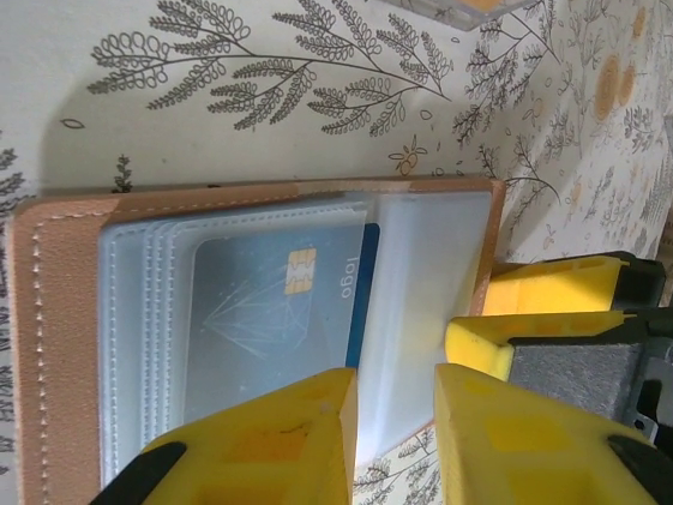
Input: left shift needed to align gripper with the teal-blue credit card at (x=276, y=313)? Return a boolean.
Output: true
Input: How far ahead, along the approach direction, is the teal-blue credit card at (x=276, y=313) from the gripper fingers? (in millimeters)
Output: about 25 mm
